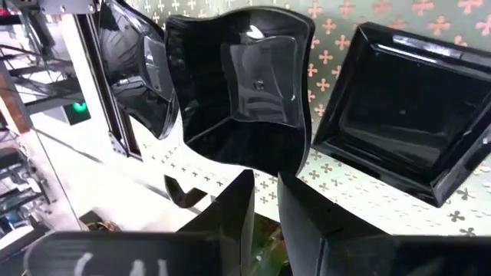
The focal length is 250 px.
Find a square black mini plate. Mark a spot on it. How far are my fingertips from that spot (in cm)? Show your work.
Where the fingertips would meet: at (270, 183), depth ≈ 11.0 cm
Square black mini plate: at (404, 126), depth ≈ 11.4 cm
Forward = object depth - fingertip depth = 11.4 - 11.0 = 0.4 cm
Right of the fingertips ≈ 6.3 cm
Down from the fingertips ≈ -2.6 cm
Total distance = √(forward² + right² + down²) = √(0.4² + 6.3² + (-2.6)²) = 6.8 cm
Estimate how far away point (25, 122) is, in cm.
121.4
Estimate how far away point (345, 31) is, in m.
0.124
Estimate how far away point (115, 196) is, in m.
3.090
